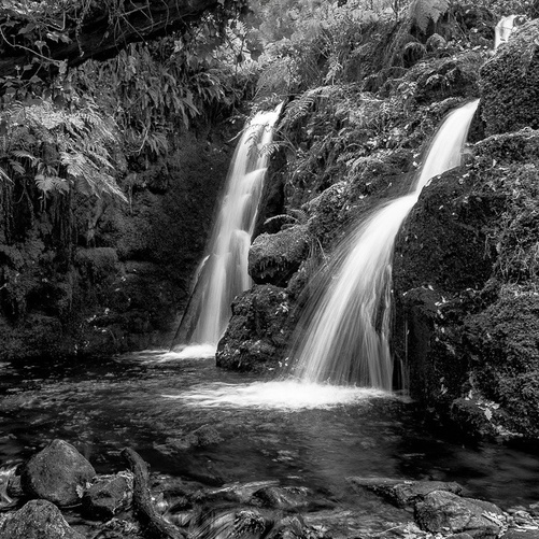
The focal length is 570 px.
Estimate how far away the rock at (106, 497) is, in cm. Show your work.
Edges: (82, 496), (130, 496)
True size ≈ 27.4 cm
Apparent size = 130 − 82 = 48 px
Depth = focal length × true size / apparent size = 570 × 27.4 / 48 = 325.4 cm
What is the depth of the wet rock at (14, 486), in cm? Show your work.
Edges: (15, 474), (15, 498)
True size ≈ 14.2 cm
Apparent size = 498 − 474 = 24 px
Depth = focal length × true size / apparent size = 570 × 14.2 / 24 = 337.2 cm
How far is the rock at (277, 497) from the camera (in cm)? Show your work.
Edges: (252, 495), (308, 500)
True size ≈ 32.0 cm
Apparent size = √((308 − 252)² + (500 − 495)²) = 56 px
Depth = focal length × true size / apparent size = 570 × 32.0 / 56 = 325.7 cm
